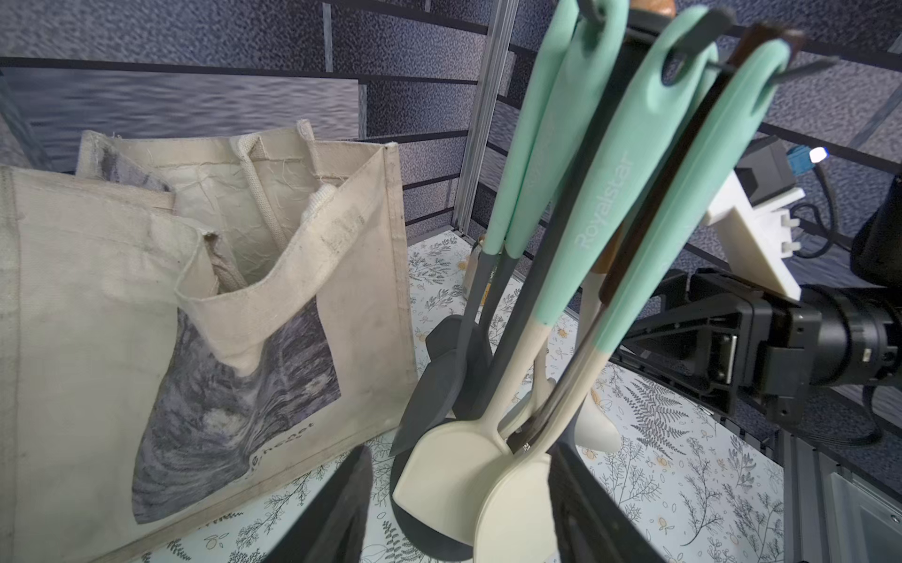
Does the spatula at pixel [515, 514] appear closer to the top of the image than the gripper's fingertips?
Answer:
No
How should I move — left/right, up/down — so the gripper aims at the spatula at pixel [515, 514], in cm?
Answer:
Right by 4.0 cm / down by 14.5 cm
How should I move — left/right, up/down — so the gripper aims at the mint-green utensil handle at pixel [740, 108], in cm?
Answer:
Right by 8.2 cm / up by 8.8 cm
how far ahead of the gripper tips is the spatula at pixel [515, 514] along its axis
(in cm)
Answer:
6.3 cm
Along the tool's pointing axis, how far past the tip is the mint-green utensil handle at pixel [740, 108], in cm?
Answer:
4.0 cm
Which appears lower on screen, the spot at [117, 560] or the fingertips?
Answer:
The spot at [117, 560]
